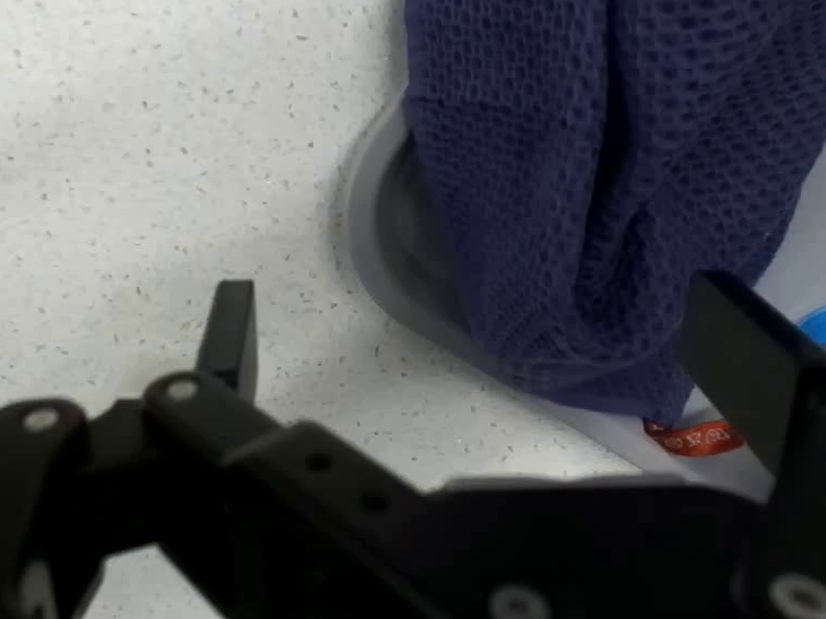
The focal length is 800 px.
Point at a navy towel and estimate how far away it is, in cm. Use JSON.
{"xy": [582, 202], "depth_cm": 20.6}
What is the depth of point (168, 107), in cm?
28.2
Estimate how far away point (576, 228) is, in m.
0.21
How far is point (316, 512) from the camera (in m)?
0.08
